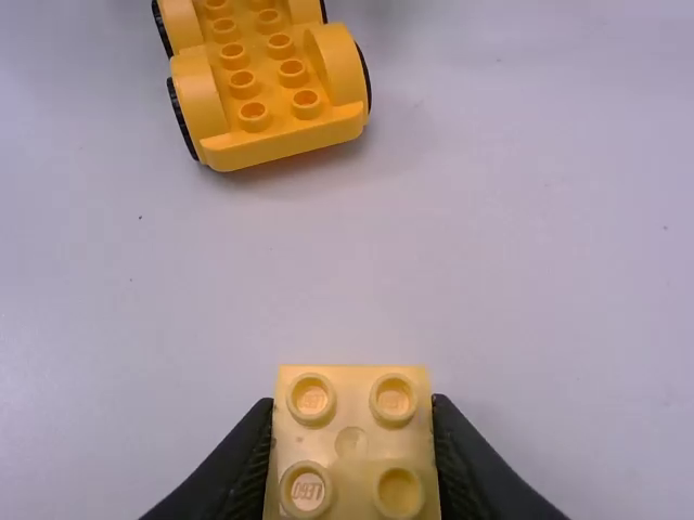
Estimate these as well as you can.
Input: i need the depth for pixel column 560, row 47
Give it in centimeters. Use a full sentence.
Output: The distance from the camera to pixel column 560, row 47 is 17.6 cm.
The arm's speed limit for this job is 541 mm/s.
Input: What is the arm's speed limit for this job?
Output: 541 mm/s
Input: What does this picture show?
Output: A black gripper holds a pale yellow toy brick above a light, plain surface, with a yellow-orange toy vehicle base with black wheels farther away.
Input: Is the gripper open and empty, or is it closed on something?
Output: It is closed on something, holding it between its two fingers.
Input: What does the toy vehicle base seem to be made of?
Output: Plastic
